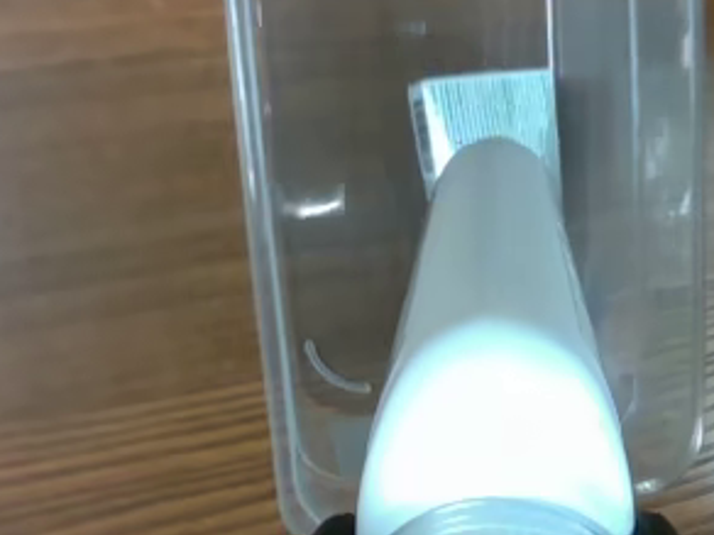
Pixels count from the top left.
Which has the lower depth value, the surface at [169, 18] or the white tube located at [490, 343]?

the white tube located at [490, 343]

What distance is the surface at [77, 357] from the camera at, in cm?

30.8 cm

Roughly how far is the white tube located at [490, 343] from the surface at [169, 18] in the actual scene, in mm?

248 mm

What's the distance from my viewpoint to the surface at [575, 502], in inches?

3.0 in

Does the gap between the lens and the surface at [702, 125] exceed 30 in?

no

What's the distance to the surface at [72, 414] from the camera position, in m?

0.310 m

